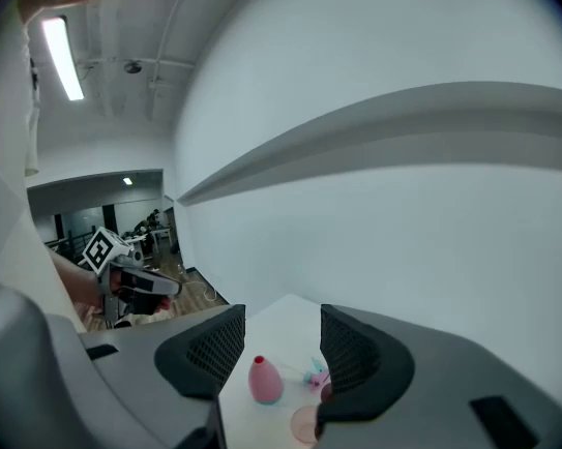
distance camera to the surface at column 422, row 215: 38.0 centimetres.
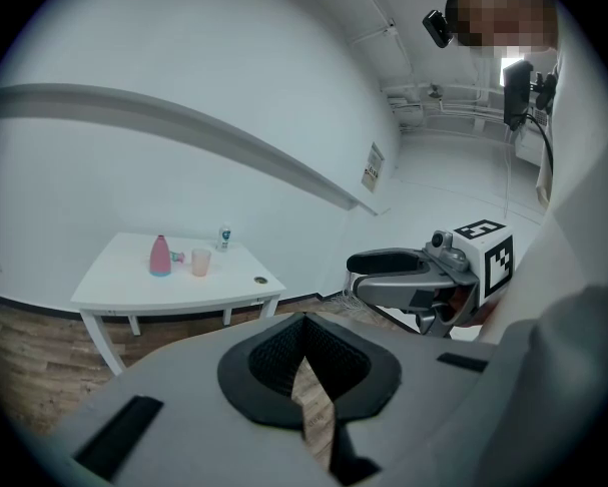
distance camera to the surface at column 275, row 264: 147.2 centimetres.
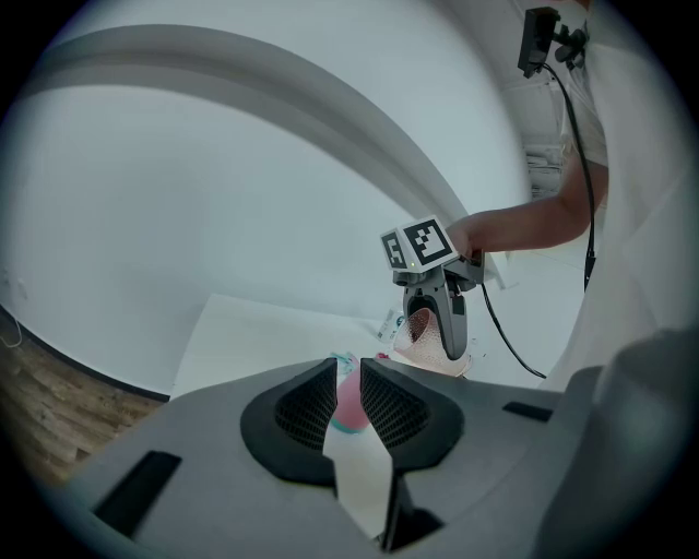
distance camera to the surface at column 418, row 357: 20.1 centimetres.
